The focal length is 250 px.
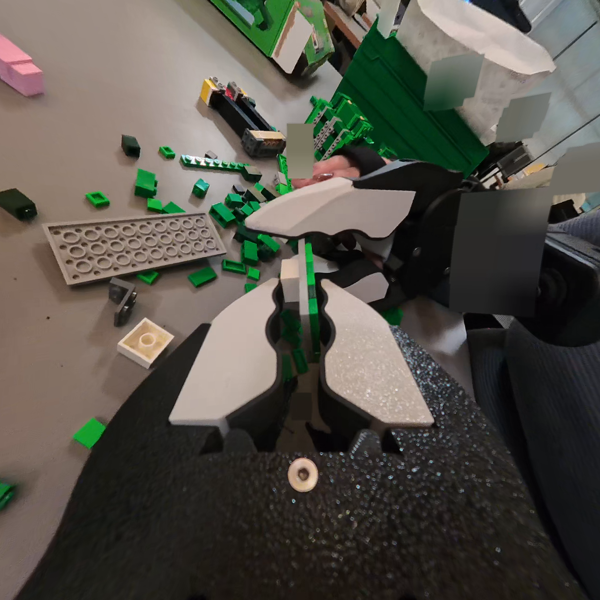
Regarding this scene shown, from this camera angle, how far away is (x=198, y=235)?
0.16 m

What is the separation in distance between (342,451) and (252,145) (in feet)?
0.86

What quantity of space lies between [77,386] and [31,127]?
0.494ft

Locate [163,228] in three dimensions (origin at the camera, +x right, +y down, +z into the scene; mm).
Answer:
(-81, -42, 149)

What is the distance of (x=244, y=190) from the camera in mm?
216

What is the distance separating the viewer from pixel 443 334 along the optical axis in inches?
12.31

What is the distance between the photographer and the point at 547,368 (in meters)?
0.22

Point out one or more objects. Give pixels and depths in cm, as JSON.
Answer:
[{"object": "green tiled plate assembly", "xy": [310, 292], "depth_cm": 11.5}, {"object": "pink build", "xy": [19, 73], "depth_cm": 13.9}, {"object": "upturned grey plate", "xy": [133, 246], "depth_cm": 13.5}, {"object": "green box", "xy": [276, 29], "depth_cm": 37.1}, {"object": "white brick", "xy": [145, 342], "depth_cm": 12.0}]

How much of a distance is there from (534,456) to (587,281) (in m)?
0.19

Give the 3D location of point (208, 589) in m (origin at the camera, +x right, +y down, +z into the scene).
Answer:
(-0.013, 0.043, 0.037)

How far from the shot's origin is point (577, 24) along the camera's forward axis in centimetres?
386.9

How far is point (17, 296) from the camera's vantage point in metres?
0.11

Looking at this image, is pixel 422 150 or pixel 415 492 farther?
pixel 422 150

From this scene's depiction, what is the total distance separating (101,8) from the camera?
224mm

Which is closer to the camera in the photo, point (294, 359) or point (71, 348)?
point (71, 348)

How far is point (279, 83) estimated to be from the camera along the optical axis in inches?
15.09

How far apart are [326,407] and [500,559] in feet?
0.14

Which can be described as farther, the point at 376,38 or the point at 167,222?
the point at 376,38
